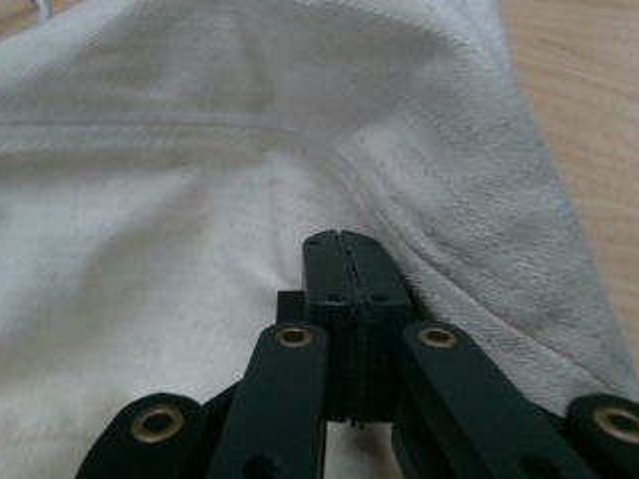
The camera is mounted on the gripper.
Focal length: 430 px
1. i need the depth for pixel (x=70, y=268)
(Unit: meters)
0.154 m
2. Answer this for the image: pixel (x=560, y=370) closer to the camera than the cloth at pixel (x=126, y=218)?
yes
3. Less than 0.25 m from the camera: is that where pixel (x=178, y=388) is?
yes
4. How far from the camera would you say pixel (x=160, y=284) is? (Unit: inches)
6.3 in
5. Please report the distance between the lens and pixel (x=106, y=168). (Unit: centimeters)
15.8 cm
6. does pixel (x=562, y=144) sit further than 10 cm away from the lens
yes
